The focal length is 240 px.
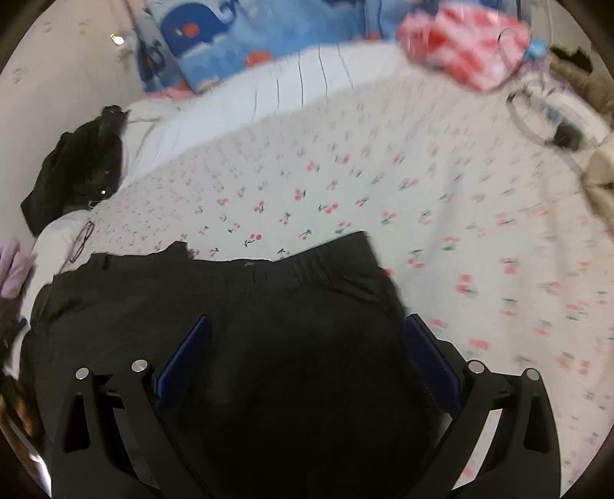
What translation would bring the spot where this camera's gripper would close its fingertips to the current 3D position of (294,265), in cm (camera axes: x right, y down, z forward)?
(-1.0, -2.6, 4.9)

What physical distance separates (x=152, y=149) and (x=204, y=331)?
2.128ft

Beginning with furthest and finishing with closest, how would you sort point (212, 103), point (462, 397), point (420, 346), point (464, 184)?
point (212, 103)
point (464, 184)
point (420, 346)
point (462, 397)

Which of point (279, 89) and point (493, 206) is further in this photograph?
point (279, 89)

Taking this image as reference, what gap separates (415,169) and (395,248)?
0.097 meters

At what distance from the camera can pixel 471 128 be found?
22.8 centimetres

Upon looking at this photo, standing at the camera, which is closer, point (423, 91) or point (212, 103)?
point (423, 91)

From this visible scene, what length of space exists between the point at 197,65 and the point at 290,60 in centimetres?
35.1

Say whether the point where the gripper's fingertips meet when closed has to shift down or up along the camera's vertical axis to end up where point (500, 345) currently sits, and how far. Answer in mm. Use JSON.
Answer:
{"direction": "down", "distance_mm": 24}

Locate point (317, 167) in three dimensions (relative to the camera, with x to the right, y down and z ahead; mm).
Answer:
(12, -92, 250)

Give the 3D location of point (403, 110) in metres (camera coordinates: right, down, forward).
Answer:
(0.140, -0.202, 0.279)

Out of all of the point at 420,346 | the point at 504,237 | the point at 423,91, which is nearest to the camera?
the point at 420,346

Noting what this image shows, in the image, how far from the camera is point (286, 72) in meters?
0.467

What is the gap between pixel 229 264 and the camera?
0.202m

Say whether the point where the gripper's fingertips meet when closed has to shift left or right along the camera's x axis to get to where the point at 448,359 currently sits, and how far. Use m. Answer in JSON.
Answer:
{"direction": "right", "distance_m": 0.054}

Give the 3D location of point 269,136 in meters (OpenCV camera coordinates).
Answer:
(-0.059, -0.185, 0.349)

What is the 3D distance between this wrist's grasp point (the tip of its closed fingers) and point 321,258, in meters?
0.056

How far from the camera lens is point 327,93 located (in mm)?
393

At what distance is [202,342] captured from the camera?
0.102 m

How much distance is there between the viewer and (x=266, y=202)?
0.242m

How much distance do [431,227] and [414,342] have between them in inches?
4.23

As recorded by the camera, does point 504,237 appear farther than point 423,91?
No

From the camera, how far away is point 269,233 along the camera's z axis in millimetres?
215

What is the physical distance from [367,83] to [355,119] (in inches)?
6.42

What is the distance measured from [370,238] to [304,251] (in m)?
0.051

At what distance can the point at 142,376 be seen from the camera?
0.195ft

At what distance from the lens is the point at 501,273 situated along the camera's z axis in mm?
131
